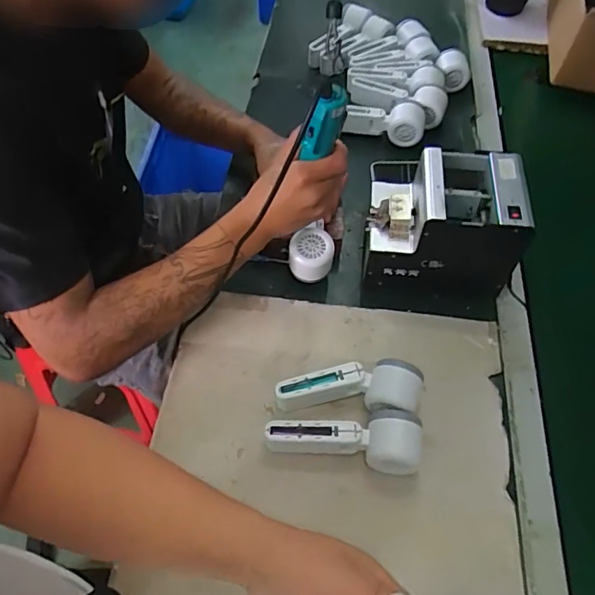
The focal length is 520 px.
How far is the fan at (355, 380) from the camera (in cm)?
59.3
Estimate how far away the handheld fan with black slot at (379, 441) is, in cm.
55.6
